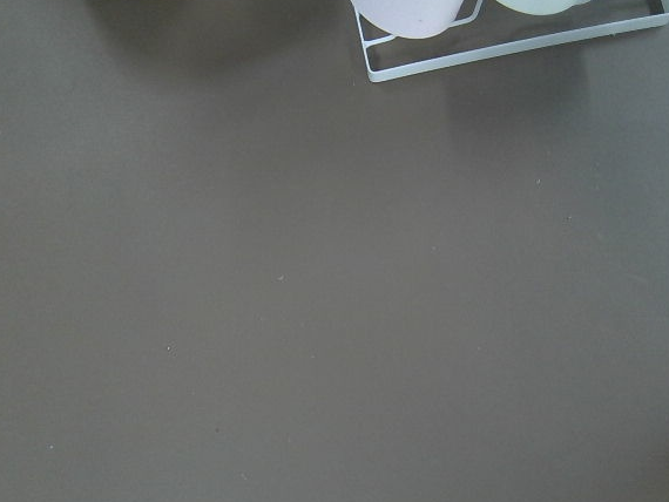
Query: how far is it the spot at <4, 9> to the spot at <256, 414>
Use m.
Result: 0.40 m.
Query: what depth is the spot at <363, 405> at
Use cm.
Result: 38 cm.
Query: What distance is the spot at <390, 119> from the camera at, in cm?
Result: 41 cm.
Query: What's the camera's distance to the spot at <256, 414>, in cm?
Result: 38 cm.
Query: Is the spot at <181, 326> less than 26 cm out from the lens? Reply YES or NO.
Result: NO.
